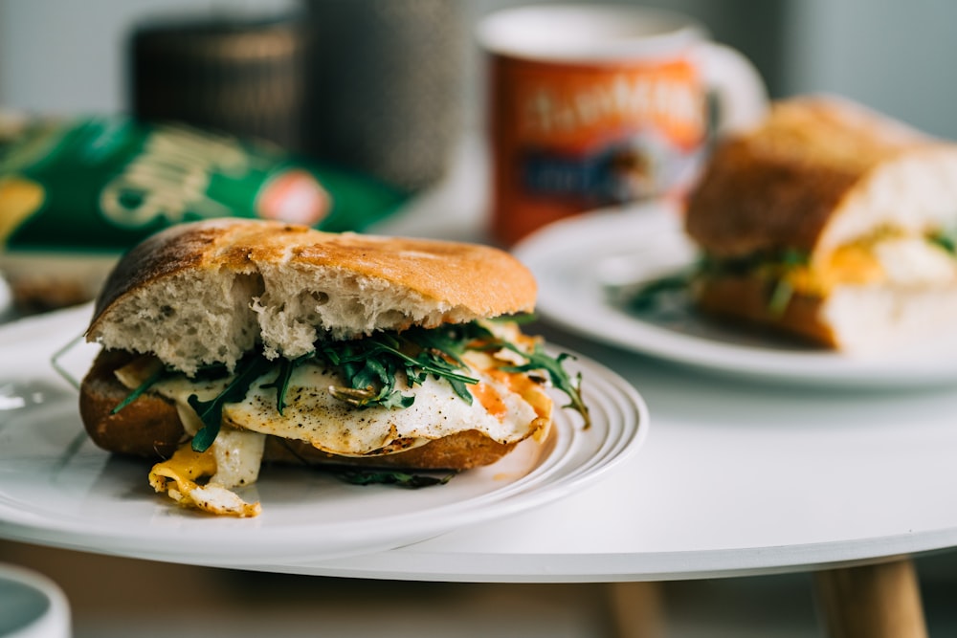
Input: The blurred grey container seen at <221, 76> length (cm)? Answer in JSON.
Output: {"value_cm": 8.8}
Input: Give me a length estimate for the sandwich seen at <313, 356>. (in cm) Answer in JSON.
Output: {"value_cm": 13.1}
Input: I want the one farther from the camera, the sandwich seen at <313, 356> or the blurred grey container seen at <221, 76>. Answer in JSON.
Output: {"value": "blurred grey container"}
